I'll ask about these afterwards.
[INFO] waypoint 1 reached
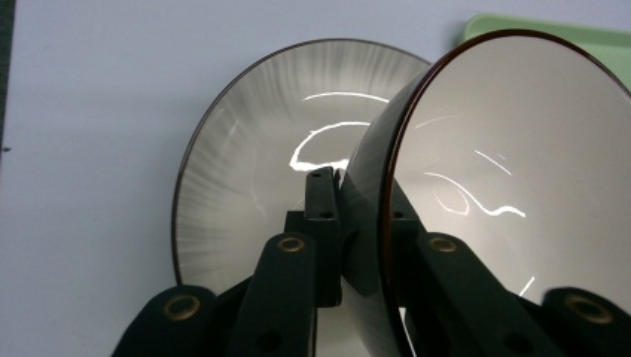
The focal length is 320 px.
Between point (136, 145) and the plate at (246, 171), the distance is 5 centimetres.
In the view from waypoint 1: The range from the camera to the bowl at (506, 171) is 16 centimetres.
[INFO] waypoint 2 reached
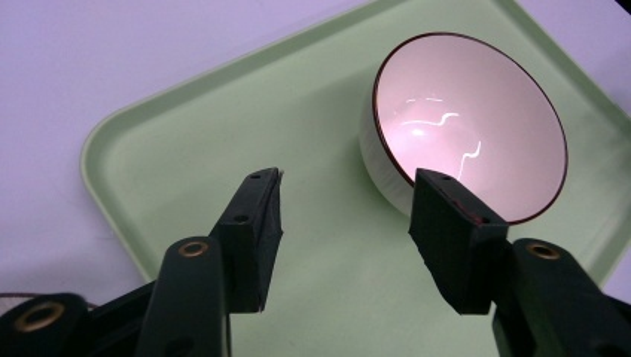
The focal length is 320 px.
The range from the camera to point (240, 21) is 24 centimetres.
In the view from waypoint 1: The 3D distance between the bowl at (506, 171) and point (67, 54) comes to 22 centimetres.
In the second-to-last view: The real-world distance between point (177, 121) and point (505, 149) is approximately 16 centimetres.
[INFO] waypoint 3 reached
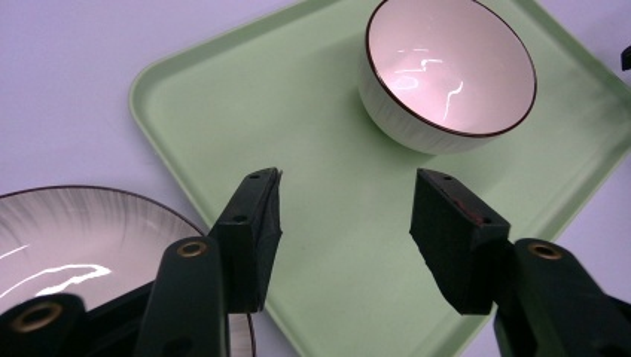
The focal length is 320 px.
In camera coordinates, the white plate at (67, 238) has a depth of 17 centimetres.
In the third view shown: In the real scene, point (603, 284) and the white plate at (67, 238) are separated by 36 centimetres, point to point.
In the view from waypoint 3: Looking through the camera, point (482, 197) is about 25 centimetres away.
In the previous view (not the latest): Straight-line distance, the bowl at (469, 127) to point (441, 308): 12 centimetres.
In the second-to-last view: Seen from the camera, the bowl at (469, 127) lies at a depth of 21 centimetres.
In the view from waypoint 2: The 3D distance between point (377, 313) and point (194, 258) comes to 15 centimetres.
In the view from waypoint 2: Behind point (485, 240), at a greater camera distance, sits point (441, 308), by 13 centimetres.
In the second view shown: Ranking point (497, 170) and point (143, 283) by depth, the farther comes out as point (497, 170).
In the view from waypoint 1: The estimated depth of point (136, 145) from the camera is 15 centimetres.
